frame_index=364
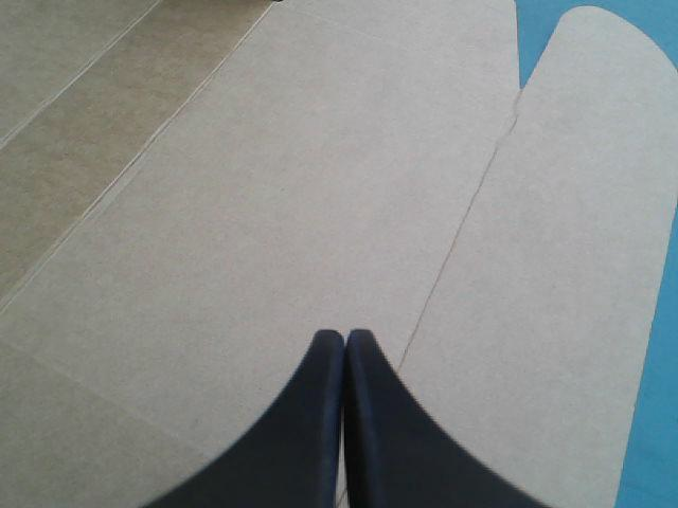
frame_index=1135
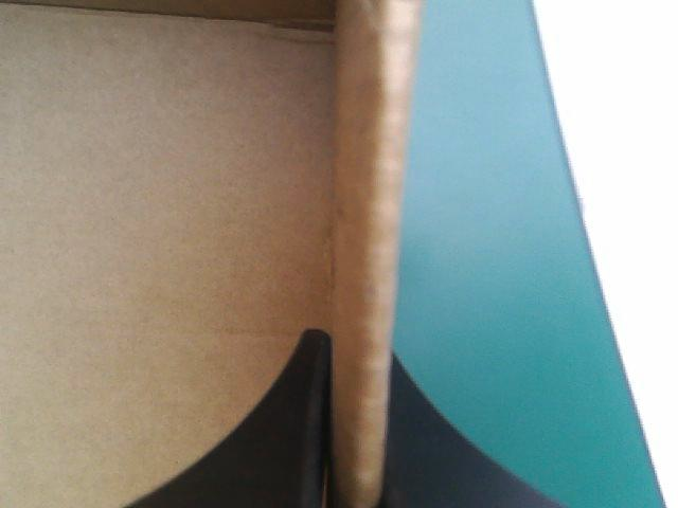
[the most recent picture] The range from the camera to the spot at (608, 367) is 198 millimetres.
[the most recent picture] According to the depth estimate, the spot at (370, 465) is 75 millimetres from the camera.
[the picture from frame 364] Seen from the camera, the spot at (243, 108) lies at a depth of 334 millimetres.
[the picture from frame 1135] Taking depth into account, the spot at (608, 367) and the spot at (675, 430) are 44 millimetres apart.
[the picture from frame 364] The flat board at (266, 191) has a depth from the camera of 299 millimetres.
